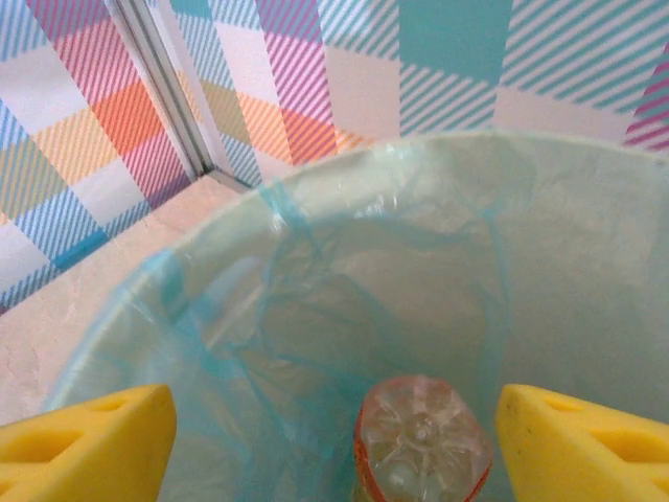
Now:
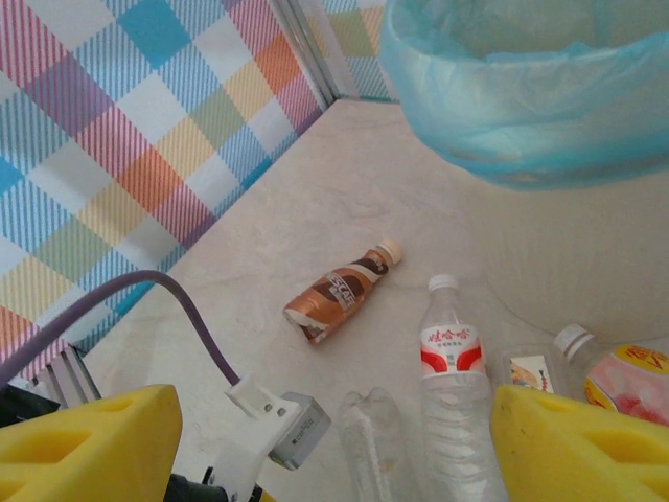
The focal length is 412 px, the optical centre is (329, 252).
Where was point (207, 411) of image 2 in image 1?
out of view
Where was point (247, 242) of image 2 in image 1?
[15, 377]
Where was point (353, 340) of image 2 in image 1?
out of view
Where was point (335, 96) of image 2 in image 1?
[206, 167]
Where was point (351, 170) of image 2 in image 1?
hidden
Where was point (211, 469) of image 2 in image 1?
out of view
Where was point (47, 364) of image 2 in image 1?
out of view
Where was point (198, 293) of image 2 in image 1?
out of view
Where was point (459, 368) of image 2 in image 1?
out of view
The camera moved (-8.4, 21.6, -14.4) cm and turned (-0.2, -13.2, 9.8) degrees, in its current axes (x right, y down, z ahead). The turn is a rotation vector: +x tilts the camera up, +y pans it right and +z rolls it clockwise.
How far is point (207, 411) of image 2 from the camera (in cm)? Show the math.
Match in image 1: out of view, so can't triangulate
Depth ≈ 51.4 cm
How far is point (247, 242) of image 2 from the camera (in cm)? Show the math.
Match in image 1: (15, 377)
Lens distortion: small
Corrected for the turn = (15, 377) rotated by (0.2, 13.2, -9.8) degrees = (166, 398)
Shift in y = 398 − 242 = 156 px
Pixels from centre = 398 − 252 = 146 px
Depth = (focal length × move down − pixels from centre × move ahead) ÷ shift = (412 × 21.6 − 146 × (-14.4)) ÷ 156 = (8899.2 − (-2102.4)) ÷ 156 = 11001.6 ÷ 156 = 70.5 cm
